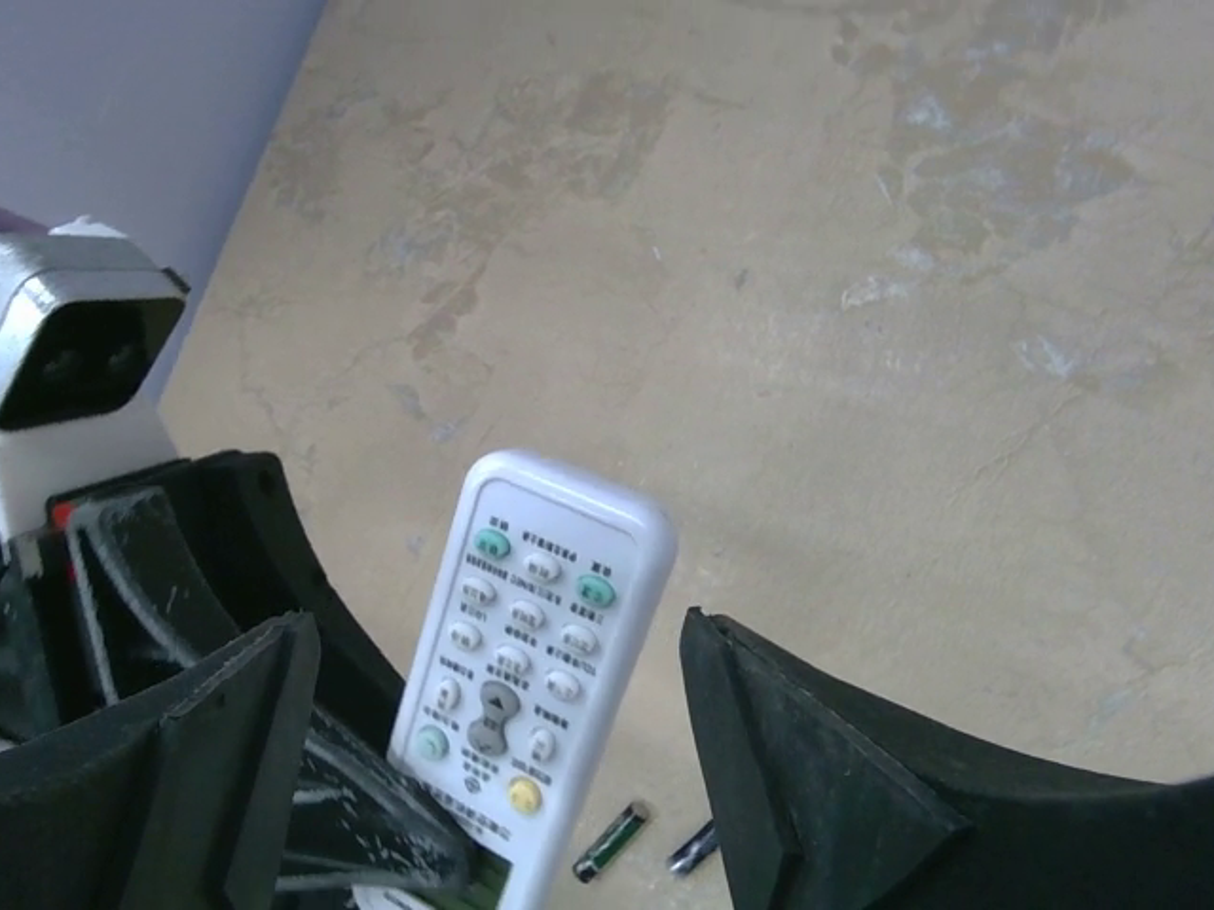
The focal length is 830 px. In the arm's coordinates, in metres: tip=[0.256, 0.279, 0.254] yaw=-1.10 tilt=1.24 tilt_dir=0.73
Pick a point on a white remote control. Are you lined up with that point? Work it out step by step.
White remote control: at (564, 541)
Going straight down, the gripper lands at: (592, 633)
Offset right in the picture: about -0.002 m
Offset up in the picture: about 0.019 m
Picture right, in the arm's axes = (cos(yaw), sin(yaw)) = (cos(-1.10), sin(-1.10)) = (0.454, -0.891)
Picture up, in the arm's axes = (-sin(yaw), cos(yaw)) = (0.891, 0.454)
Move = offset right * picture right + offset up * picture up = -0.002 * (0.454, -0.891) + 0.019 * (0.891, 0.454) = (0.016, 0.010) m
Goal = tip + move = (0.256, 0.279) + (0.016, 0.010) = (0.272, 0.289) m
Distance to move = sqrt(0.016^2 + 0.010^2) = 0.019 m
Lined up (within 0.02 m)? 0.019 < 0.02, so yes
